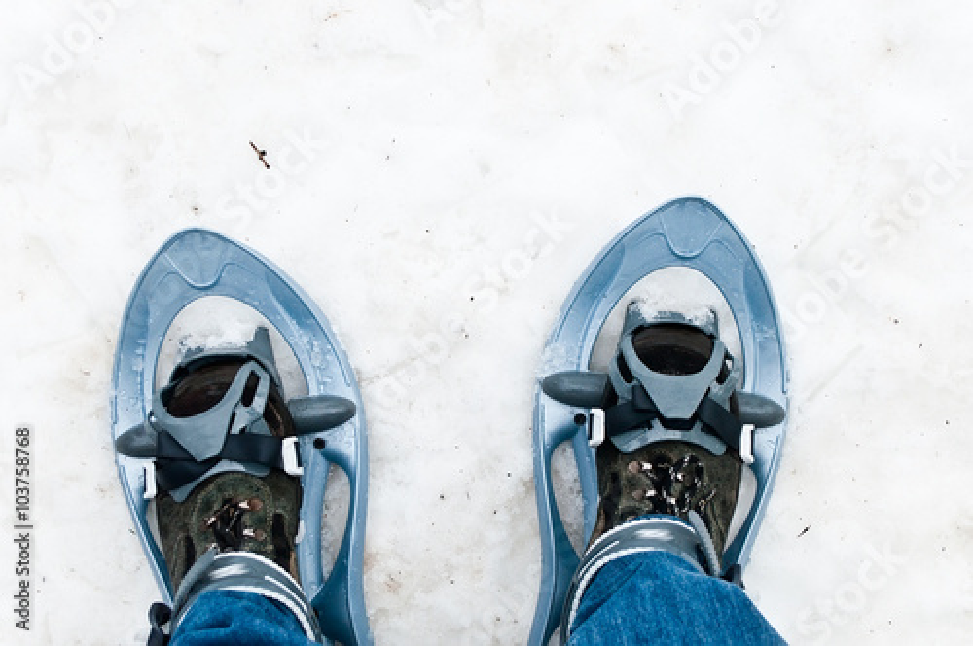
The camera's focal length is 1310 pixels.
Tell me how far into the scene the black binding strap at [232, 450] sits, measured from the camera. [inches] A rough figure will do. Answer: The depth is 42 inches.
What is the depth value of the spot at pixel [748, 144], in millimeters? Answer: Roughly 1164 millimeters from the viewpoint.
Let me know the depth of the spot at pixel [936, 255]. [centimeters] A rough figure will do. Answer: Around 116 centimeters.
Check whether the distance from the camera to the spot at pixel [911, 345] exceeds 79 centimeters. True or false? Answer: true
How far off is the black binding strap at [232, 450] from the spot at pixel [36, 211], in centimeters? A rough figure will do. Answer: Somewhere around 30 centimeters.
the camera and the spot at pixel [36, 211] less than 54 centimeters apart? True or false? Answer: false
